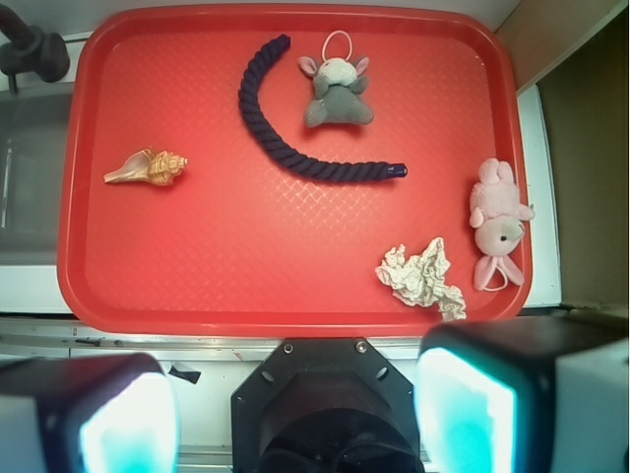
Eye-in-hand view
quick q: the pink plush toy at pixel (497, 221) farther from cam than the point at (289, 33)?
Nope.

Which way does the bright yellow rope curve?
The rope is not yellow; it is a dark navy colour.

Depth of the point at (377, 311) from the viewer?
0.280 m.

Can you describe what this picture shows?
A red tray holds a seashell, a dark twisted rope piece, a grey plush toy, a pink plush toy and a crumpled piece of pale paper, with a gripper at the bottom of the view.

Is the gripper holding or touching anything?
No, the gripper is open and isn't holding anything.

